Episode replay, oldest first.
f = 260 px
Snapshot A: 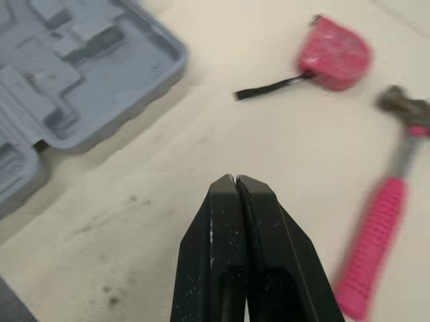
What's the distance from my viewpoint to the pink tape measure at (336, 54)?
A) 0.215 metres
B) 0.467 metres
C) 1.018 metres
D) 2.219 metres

A) 0.215 metres

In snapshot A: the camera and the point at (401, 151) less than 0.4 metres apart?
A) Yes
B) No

A) Yes

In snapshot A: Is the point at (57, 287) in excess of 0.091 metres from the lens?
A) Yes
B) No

A) Yes

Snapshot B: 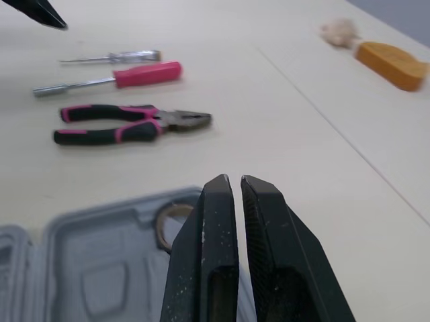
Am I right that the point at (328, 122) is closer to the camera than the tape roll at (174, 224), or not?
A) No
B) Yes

A) No

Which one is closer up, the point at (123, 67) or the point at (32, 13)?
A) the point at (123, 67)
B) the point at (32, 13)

B) the point at (32, 13)

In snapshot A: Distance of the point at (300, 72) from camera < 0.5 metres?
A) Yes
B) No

A) Yes

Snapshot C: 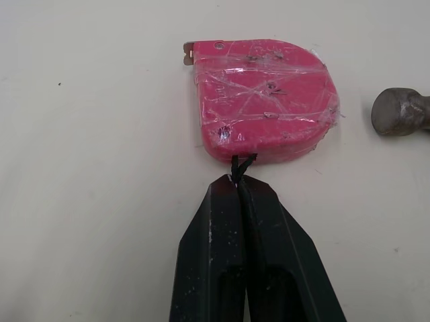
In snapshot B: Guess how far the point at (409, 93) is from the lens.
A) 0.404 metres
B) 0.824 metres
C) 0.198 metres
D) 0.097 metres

A) 0.404 metres

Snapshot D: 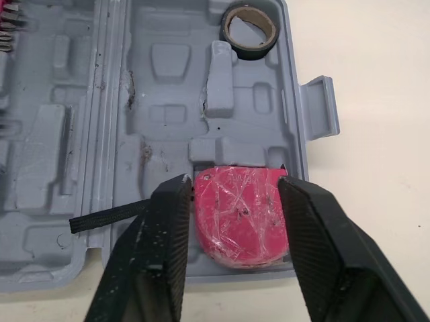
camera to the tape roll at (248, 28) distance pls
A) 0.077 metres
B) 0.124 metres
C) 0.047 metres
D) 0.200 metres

D) 0.200 metres

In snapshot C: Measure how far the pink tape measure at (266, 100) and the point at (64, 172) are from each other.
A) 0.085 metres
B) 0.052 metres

A) 0.085 metres

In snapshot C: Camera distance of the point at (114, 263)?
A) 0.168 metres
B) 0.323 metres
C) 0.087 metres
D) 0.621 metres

C) 0.087 metres

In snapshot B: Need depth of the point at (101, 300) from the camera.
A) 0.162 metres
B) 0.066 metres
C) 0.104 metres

A) 0.162 metres

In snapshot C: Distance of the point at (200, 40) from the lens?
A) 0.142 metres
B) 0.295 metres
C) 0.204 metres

A) 0.142 metres

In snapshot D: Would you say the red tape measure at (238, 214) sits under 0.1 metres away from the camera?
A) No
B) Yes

A) No

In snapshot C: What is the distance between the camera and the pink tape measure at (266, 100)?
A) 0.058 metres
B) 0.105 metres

B) 0.105 metres

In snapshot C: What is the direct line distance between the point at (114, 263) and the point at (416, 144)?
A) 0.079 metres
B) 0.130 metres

B) 0.130 metres

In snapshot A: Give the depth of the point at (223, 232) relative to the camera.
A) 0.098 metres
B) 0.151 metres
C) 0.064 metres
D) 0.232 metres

C) 0.064 metres

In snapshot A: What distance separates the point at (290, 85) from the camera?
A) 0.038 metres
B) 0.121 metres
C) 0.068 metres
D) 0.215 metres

D) 0.215 metres

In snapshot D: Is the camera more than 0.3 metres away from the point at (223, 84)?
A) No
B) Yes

A) No

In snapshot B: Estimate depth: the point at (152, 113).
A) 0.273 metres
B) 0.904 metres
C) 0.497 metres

A) 0.273 metres

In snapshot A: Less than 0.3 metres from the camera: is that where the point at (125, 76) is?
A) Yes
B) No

A) Yes

